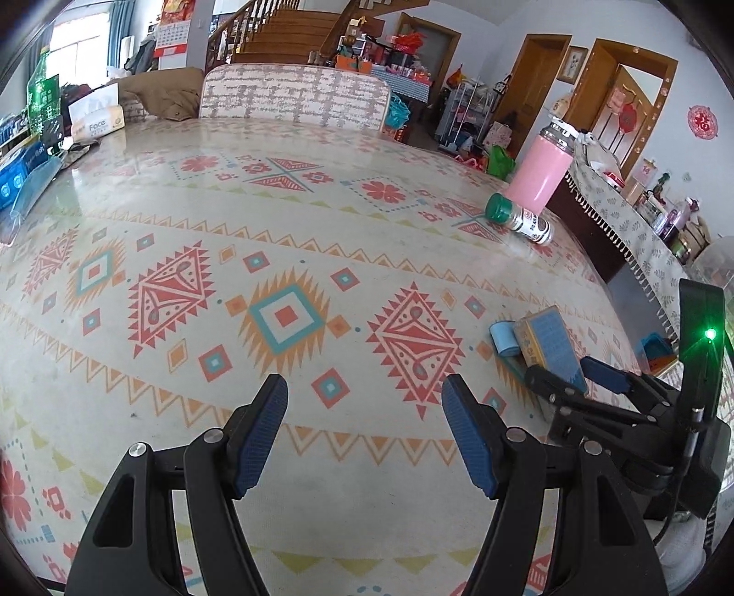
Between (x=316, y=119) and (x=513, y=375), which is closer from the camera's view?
(x=513, y=375)

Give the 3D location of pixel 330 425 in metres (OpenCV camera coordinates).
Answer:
(-0.019, 0.066, 0.145)

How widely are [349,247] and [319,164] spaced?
7.00 inches

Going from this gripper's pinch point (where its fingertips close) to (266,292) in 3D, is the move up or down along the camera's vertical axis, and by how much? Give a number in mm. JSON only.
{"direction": "up", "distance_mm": 43}

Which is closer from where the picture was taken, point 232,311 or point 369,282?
point 232,311

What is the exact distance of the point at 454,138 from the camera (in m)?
3.143

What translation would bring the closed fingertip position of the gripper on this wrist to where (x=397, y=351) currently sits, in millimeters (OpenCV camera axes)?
(21, -4, 56)

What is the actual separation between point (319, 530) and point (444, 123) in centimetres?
413.2

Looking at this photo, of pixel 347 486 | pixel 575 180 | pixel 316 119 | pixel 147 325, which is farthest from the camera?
pixel 575 180

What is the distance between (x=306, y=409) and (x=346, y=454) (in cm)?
3.4

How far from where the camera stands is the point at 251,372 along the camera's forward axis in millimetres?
152

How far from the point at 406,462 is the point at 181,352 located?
0.149 metres

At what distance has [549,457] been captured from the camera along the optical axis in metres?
0.064

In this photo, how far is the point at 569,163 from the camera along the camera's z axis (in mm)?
300

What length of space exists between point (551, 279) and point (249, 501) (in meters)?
0.384

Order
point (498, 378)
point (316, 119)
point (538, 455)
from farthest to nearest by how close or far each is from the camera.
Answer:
point (316, 119)
point (498, 378)
point (538, 455)

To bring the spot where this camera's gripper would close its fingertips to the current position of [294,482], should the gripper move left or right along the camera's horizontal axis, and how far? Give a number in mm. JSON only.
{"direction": "left", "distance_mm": 36}

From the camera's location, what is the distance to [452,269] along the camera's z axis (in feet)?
0.851

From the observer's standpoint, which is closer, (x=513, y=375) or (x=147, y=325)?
(x=147, y=325)

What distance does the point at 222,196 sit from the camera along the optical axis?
253 mm

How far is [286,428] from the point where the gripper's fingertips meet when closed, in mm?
53

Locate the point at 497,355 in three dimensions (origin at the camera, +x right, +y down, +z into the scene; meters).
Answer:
(0.105, 0.040, 0.205)

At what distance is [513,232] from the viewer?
0.358 metres

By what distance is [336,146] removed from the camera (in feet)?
1.325

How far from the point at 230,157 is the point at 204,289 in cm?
24.3

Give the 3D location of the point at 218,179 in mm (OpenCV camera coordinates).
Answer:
(-172, -147, 274)

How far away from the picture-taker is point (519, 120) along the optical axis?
2.585 metres
